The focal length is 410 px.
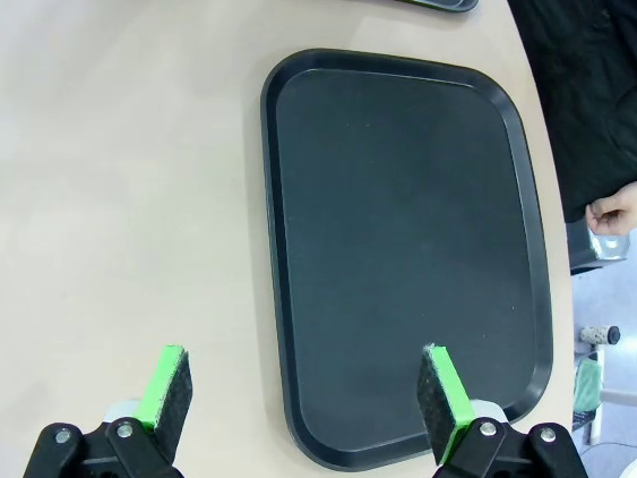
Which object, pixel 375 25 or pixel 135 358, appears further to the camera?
pixel 375 25

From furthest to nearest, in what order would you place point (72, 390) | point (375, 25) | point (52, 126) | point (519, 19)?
point (519, 19) > point (375, 25) > point (52, 126) > point (72, 390)

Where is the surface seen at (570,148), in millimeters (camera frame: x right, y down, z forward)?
(325, -115, 447)

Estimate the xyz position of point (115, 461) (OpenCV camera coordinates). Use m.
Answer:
(-0.050, 0.055, 0.082)

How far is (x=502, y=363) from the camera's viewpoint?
0.343 meters

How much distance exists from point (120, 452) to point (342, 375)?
0.780ft

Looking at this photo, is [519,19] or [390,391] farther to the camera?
[519,19]

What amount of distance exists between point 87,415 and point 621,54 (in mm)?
625

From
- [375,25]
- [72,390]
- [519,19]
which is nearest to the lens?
[72,390]

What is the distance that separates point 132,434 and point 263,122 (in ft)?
0.846

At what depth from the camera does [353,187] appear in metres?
0.326

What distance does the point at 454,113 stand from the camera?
1.204ft

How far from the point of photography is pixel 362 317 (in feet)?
1.024

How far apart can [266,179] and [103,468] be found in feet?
0.789

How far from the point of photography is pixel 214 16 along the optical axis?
32.0 cm

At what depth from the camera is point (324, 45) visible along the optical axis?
1.127 ft

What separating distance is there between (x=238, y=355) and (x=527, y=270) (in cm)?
28.2

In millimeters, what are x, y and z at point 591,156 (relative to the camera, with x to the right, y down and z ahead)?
(342, -103, 425)

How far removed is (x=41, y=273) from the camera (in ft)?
0.832

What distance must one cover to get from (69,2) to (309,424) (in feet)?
1.399

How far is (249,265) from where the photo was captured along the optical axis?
0.298 metres

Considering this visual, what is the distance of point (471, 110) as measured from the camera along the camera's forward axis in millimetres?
374

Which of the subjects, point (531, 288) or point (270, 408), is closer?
point (270, 408)
